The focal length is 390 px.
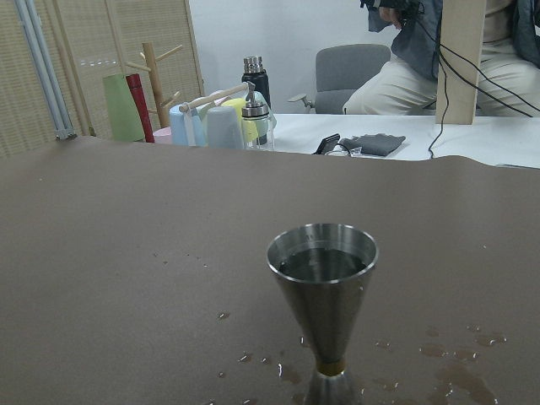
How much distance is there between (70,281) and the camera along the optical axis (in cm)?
37.5

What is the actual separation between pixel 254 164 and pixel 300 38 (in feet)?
6.78

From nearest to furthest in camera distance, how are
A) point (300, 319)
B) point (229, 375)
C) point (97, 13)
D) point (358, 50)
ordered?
point (300, 319) < point (229, 375) < point (97, 13) < point (358, 50)

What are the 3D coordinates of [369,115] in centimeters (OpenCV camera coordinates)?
(31.3, -28.5, 124.7)

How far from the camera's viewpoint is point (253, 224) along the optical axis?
0.44 metres

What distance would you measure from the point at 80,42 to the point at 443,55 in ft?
4.14

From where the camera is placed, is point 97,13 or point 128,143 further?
point 97,13

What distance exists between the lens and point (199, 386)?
9.83 inches

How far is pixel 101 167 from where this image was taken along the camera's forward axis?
2.290 feet

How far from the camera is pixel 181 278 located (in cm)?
36.2

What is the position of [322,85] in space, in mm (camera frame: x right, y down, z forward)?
(310, -709, 2334)

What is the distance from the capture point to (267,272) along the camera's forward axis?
0.35 meters

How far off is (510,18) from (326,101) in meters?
1.13

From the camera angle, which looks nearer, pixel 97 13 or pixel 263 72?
pixel 263 72

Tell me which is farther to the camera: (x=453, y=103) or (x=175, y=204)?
(x=453, y=103)

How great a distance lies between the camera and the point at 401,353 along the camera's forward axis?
10.13 inches

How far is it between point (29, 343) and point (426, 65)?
1305 mm

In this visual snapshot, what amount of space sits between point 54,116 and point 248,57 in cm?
48.4

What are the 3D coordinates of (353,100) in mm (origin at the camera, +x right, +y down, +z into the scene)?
(275, -343, 1295)

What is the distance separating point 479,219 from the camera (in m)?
0.40

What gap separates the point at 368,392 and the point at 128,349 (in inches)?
6.68

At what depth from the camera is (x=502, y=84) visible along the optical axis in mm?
1234

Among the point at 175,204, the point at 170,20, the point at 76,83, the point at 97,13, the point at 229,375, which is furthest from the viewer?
the point at 170,20
